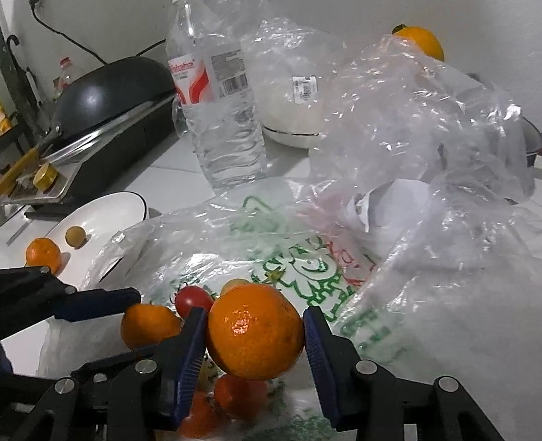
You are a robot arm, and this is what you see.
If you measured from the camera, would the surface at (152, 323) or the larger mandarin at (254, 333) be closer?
larger mandarin at (254, 333)
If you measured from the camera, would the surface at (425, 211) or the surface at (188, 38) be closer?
surface at (425, 211)
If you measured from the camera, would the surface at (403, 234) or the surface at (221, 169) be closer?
surface at (403, 234)
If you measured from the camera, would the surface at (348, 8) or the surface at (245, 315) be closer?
surface at (245, 315)
